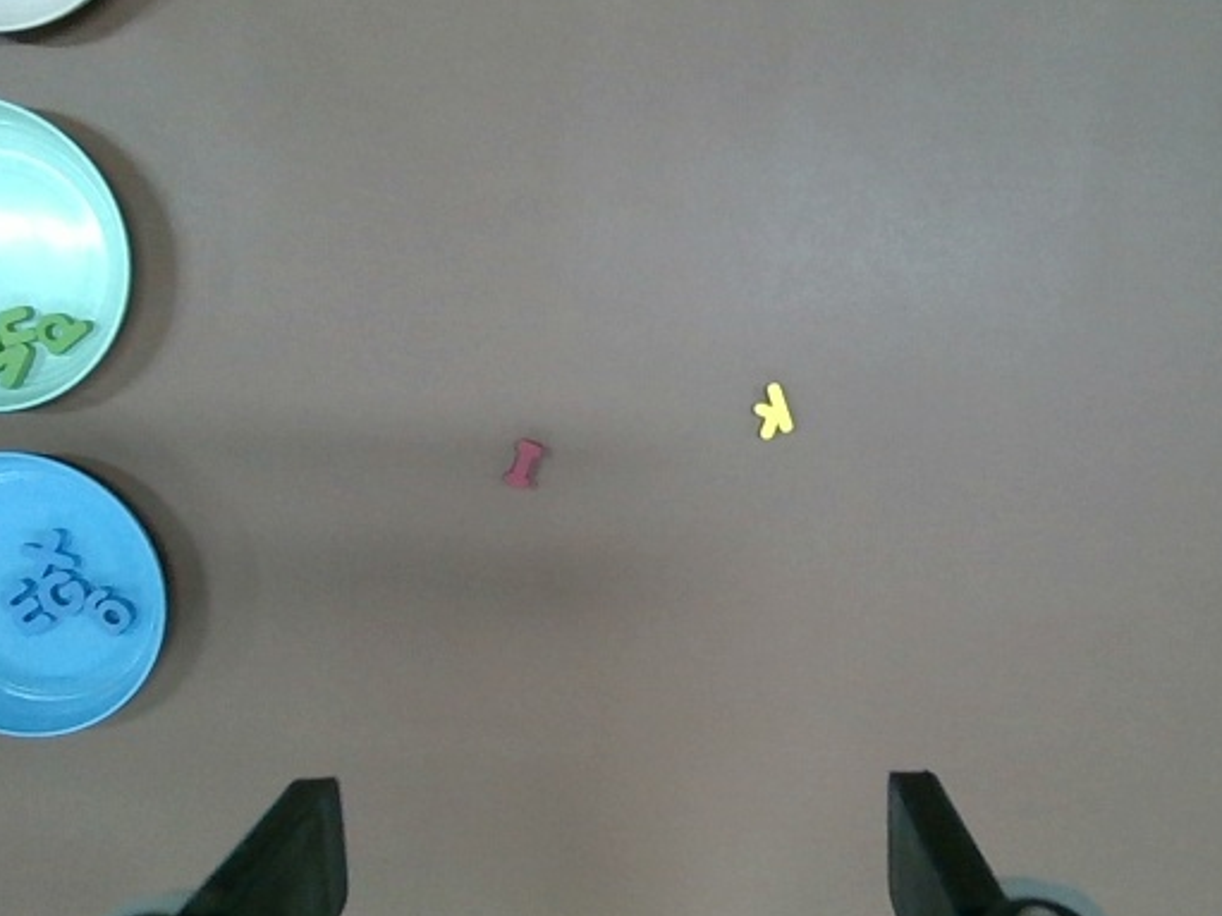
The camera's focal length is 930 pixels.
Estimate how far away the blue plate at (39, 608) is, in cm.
65.5
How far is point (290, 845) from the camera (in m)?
0.128
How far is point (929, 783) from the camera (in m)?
0.140
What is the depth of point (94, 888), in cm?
67.6
